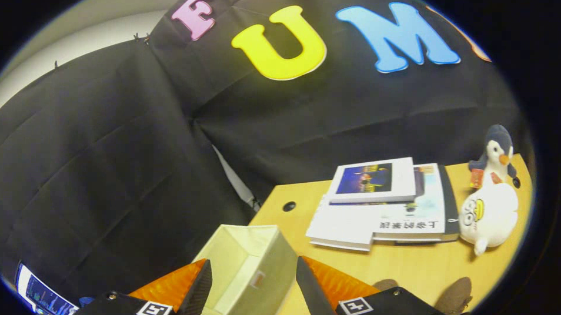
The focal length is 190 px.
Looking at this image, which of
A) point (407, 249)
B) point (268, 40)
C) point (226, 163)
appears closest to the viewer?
point (407, 249)

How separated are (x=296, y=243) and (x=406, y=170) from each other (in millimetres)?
392

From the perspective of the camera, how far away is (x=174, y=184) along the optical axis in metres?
0.88

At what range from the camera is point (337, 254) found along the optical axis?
414mm

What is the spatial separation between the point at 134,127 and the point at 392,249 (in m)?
1.16

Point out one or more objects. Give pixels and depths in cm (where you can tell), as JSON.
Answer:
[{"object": "wooden table", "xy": [400, 265], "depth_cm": 29.9}, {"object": "plush penguin", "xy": [491, 191]}, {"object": "cream fabric storage box", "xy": [247, 270]}]

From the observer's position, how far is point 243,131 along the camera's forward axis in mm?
883

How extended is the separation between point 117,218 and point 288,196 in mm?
797

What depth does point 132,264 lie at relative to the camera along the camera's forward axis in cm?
57.8

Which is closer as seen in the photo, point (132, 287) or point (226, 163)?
point (132, 287)

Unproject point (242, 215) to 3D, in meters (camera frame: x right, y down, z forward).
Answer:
(-0.239, 0.423, 1.164)

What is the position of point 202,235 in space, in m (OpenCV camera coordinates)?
(-0.429, 0.497, 0.927)

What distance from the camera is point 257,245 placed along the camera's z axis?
18.20 inches

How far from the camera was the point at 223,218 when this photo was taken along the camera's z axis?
3.456ft

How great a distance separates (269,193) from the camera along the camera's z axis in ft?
3.57

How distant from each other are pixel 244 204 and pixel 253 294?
3.126ft

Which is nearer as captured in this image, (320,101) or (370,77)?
(370,77)

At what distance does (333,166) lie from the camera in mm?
772
